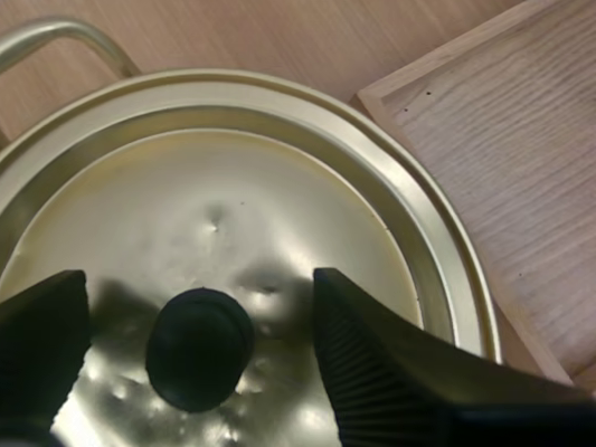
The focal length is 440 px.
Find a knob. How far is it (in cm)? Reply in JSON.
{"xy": [199, 350], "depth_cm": 10.2}
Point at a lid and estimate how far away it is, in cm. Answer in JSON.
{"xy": [217, 191], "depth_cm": 14.1}
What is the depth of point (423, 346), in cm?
7.3
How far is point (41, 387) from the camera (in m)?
0.099
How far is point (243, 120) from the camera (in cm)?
14.6
